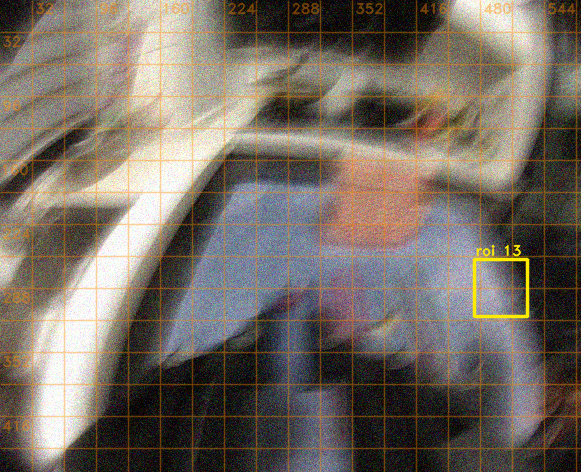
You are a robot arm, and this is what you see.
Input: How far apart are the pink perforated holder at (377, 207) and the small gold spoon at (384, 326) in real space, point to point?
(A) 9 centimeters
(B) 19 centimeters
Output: (B) 19 centimeters
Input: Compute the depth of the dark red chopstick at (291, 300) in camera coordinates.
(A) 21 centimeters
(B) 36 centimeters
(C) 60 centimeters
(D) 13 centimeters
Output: (D) 13 centimeters
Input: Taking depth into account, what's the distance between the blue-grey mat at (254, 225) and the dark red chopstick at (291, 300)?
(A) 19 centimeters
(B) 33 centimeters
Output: (B) 33 centimeters
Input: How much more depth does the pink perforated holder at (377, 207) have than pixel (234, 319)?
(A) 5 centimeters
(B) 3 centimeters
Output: (A) 5 centimeters
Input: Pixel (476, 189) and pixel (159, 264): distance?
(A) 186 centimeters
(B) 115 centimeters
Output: (B) 115 centimeters
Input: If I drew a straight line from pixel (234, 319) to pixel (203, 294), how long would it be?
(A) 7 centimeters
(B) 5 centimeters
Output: (A) 7 centimeters
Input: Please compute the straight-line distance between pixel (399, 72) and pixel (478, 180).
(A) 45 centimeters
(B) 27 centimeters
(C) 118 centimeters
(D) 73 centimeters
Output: (D) 73 centimeters
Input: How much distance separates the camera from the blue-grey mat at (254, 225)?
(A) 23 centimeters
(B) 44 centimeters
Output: (B) 44 centimeters
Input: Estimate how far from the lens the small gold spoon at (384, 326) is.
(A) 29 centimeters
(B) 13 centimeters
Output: (A) 29 centimeters
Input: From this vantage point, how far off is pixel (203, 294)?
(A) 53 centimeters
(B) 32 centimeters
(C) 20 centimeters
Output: (B) 32 centimeters
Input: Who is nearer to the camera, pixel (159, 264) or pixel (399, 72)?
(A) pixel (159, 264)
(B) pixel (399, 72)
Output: (A) pixel (159, 264)
